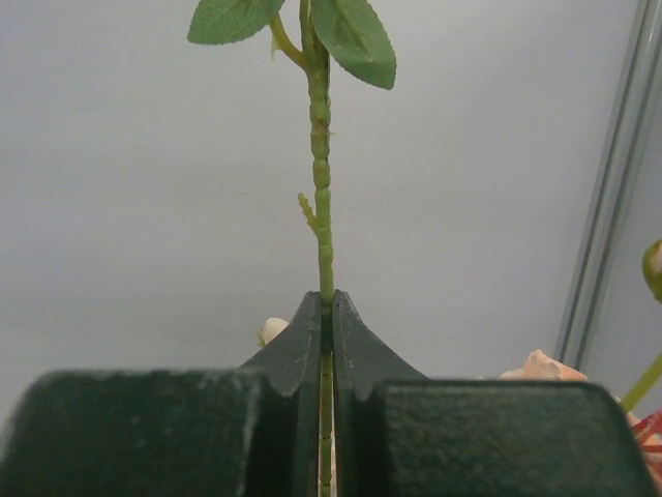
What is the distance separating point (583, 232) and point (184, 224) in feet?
1.681

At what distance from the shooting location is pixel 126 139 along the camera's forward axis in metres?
0.450

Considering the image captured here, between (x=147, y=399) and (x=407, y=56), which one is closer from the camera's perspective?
(x=147, y=399)

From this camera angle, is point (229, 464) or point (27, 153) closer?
point (229, 464)

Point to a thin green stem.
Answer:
(324, 207)

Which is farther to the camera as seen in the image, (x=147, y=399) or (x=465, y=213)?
(x=465, y=213)

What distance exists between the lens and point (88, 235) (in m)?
0.468

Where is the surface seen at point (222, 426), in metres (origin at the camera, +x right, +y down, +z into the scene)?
(-0.008, 0.013, 0.031)

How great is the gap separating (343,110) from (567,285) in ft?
1.246

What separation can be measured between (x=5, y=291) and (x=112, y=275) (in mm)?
123

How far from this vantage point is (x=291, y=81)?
1.493ft

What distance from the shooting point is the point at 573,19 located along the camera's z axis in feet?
1.539

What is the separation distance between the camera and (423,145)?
487 millimetres

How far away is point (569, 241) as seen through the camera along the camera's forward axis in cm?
53.3

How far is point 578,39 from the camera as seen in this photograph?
0.476m

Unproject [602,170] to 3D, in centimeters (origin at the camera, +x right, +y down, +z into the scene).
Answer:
(34.5, -10.7, 51.1)

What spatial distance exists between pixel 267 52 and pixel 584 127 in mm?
398

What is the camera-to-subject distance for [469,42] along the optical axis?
0.465m
